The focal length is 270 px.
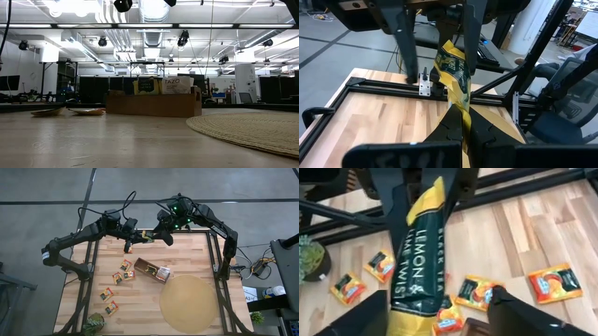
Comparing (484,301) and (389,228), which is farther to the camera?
(484,301)

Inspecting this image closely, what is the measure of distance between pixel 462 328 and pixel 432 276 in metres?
0.371

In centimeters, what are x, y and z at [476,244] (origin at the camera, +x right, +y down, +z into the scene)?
(6.0, -1.6, 60.7)

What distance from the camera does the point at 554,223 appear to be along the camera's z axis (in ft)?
1.947

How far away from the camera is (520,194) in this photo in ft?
2.150

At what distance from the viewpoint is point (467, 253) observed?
60.0 cm

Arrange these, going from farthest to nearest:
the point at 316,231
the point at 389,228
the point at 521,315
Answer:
the point at 316,231 > the point at 389,228 > the point at 521,315

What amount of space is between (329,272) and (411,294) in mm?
619

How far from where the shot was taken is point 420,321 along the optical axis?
0.107m

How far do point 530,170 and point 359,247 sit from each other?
0.454m

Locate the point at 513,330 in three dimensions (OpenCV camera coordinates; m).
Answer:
(0.020, 0.025, 0.088)

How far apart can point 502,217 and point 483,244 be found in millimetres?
81

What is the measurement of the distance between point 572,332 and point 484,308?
453 mm

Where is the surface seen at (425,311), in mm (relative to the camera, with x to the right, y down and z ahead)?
(-9, 23, 107)

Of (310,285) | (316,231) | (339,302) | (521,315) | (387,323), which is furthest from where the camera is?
(316,231)

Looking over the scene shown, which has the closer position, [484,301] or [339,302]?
[484,301]

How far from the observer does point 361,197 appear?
784 millimetres

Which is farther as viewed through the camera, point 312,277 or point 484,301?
point 312,277

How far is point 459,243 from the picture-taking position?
0.619m

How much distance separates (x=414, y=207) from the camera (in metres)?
0.134

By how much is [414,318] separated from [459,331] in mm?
422

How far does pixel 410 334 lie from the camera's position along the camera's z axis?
0.347ft

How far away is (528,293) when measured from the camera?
0.521 metres
